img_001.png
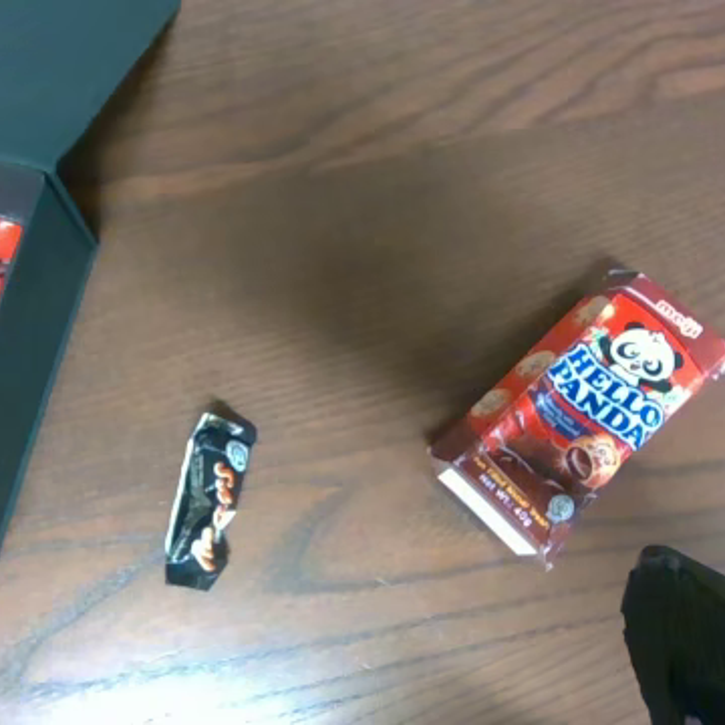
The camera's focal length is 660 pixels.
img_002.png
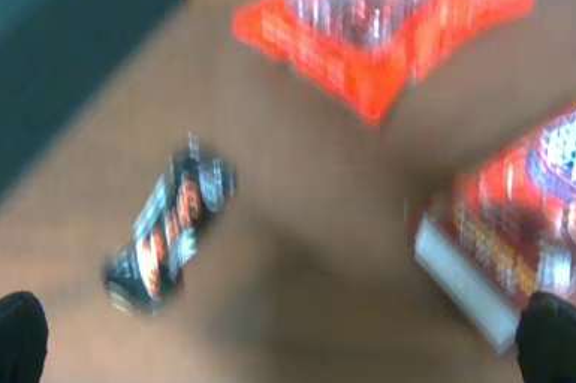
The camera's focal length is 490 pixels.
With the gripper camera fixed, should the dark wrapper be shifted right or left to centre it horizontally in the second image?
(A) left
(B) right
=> B
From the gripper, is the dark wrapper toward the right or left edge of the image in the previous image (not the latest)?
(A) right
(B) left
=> B
